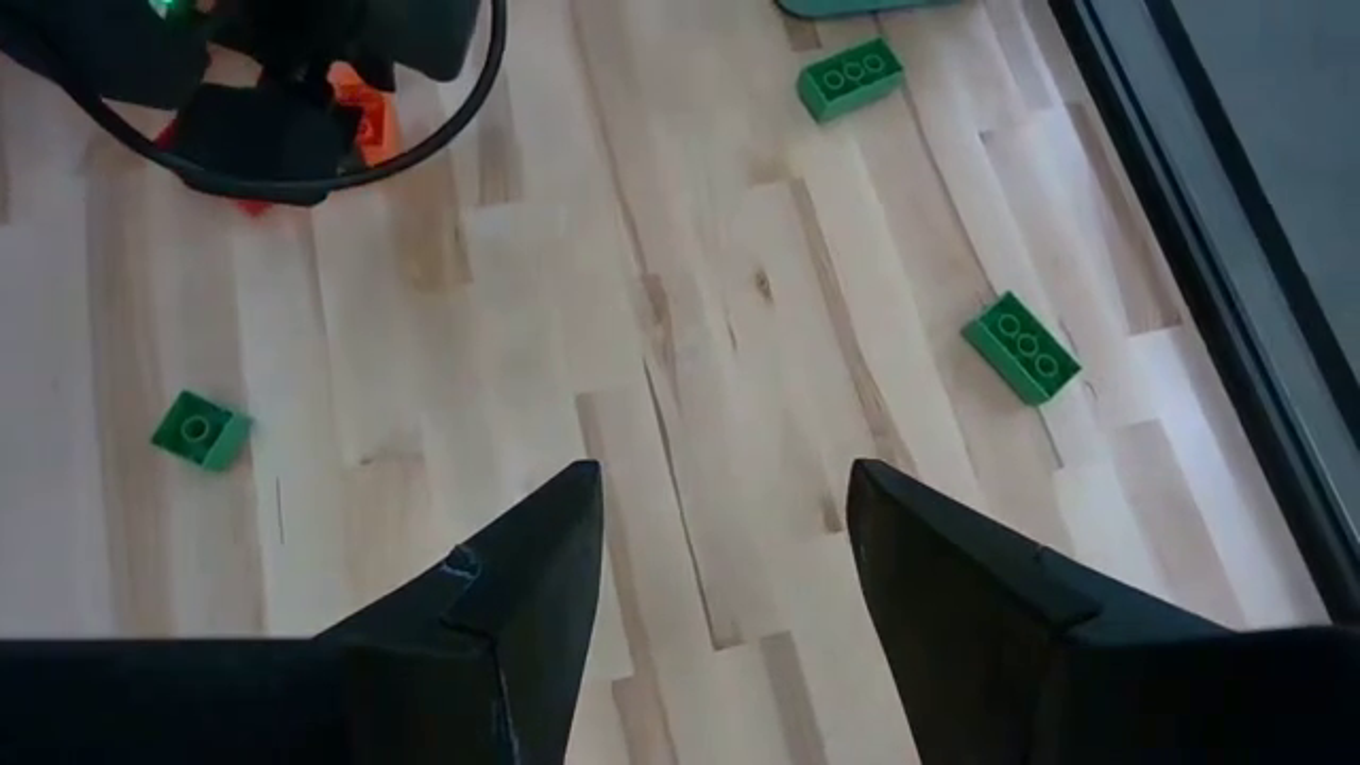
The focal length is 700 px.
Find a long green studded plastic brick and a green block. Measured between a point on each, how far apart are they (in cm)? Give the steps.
Long green studded plastic brick: at (853, 77), depth ≈ 45.1 cm
Green block: at (1008, 336), depth ≈ 41.3 cm
Offset in the image plane ≈ 19.1 cm
Depth offset = 45.1 - 41.3 = 3.8 cm
Straight-line distance = √(offset in the image plane² + depth offset²) = √(19.1² + 3.8²) = 19.5 cm
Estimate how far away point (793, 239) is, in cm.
44.0
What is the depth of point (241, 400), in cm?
38.2
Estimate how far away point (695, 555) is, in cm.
38.2
